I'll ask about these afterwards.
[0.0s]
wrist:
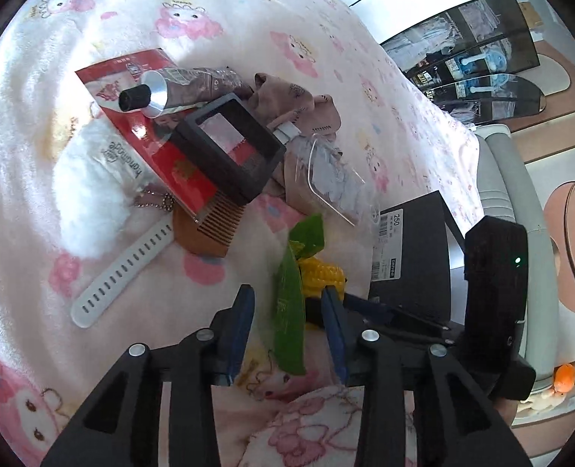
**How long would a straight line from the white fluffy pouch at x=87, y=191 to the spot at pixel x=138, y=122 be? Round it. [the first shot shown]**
0.04 meters

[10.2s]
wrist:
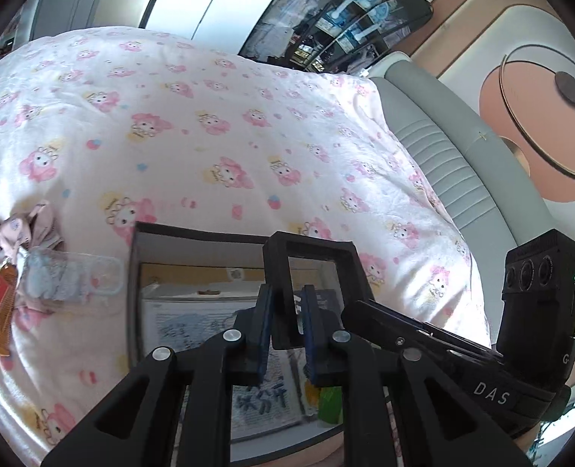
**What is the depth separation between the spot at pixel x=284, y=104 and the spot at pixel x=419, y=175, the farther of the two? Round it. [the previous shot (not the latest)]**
0.29 meters

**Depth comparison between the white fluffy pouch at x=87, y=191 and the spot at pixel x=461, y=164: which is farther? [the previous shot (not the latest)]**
The spot at pixel x=461, y=164

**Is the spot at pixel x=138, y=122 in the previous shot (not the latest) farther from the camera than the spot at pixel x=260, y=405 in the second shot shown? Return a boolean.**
False

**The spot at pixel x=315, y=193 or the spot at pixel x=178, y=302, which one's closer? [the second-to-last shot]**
The spot at pixel x=178, y=302

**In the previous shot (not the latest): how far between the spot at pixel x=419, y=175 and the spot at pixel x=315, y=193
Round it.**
0.41 meters

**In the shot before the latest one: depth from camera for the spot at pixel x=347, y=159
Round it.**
0.24 meters

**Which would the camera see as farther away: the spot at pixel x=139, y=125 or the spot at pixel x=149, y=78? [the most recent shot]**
The spot at pixel x=149, y=78

